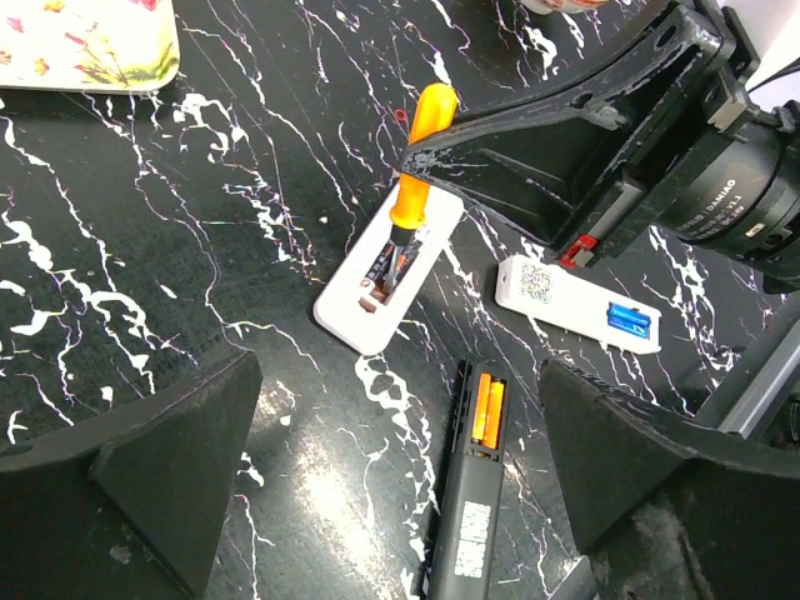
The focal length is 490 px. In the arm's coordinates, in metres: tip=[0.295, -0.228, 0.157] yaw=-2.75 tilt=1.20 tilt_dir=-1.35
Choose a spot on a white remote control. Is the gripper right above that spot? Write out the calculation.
White remote control: at (375, 313)
Going straight down, the gripper lands at: (290, 405)
Offset right in the picture ≈ 0.043 m
Offset up in the picture ≈ 0.056 m
Picture right, in the arm's axes = (cos(yaw), sin(yaw)) = (cos(-2.75), sin(-2.75)) = (-0.924, -0.382)
Picture up, in the arm's axes = (-sin(yaw), cos(yaw)) = (0.382, -0.924)
Move = offset right × picture right + offset up × picture up = 0.043 × (-0.924, -0.382) + 0.056 × (0.382, -0.924) = (-0.018, -0.068) m
Goal = tip + move = (0.295, -0.228) + (-0.018, -0.068) = (0.277, -0.296) m
Length of the move = √((-0.018)² + (-0.068)²) = 0.070 m
Lined up (within 0.02 m)? 0.070 ≥ 0.02, so no
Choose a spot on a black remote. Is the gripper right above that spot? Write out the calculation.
Black remote: at (473, 500)
Going straight down, the gripper lands at: (290, 405)
Offset right in the picture ≈ 0.111 m
Offset up in the picture ≈ -0.052 m
Picture right, in the arm's axes = (cos(yaw), sin(yaw)) = (cos(-2.75), sin(-2.75)) = (-0.924, -0.382)
Picture up, in the arm's axes = (-sin(yaw), cos(yaw)) = (0.382, -0.924)
Move = offset right × picture right + offset up × picture up = 0.111 × (-0.924, -0.382) + (-0.052) × (0.382, -0.924) = (-0.122, 0.006) m
Goal = tip + move = (0.295, -0.228) + (-0.122, 0.006) = (0.173, -0.222) m
Length of the move = √((-0.122)² + 0.006²) = 0.122 m
Lined up (within 0.02 m)? 0.122 ≥ 0.02, so no
